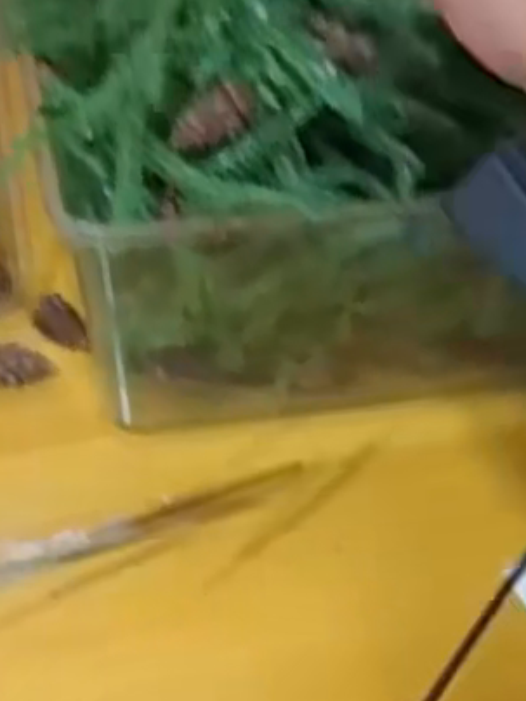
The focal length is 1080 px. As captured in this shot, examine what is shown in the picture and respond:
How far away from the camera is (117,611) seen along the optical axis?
1.519 ft

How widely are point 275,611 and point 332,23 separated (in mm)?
254

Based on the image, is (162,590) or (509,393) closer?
(162,590)

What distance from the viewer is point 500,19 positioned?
0.34 metres

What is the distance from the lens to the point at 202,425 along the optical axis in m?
0.56

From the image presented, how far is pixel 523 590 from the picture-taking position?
1.614 ft

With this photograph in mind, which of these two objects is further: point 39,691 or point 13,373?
point 13,373

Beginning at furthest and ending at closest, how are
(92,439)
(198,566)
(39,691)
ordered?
(92,439) → (198,566) → (39,691)

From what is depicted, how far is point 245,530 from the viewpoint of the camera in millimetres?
502

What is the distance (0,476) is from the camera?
517 mm

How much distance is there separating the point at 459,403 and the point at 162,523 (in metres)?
0.17

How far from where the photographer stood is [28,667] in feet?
1.45

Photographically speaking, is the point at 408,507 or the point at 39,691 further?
the point at 408,507

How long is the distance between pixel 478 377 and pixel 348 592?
142 millimetres

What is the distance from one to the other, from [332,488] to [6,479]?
0.16 m

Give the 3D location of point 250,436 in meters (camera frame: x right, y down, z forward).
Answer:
(-0.006, 0.045, 0.555)

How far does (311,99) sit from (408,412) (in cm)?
18.1

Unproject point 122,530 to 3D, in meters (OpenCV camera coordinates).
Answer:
(-0.066, 0.084, 0.496)

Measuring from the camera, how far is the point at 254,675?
451 mm

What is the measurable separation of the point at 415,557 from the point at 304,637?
0.212 ft

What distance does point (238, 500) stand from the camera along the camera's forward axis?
516mm

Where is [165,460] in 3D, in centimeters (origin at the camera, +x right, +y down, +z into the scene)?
(-4.9, 5.5, 53.6)

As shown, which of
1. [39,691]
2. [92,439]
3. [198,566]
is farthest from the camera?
[92,439]
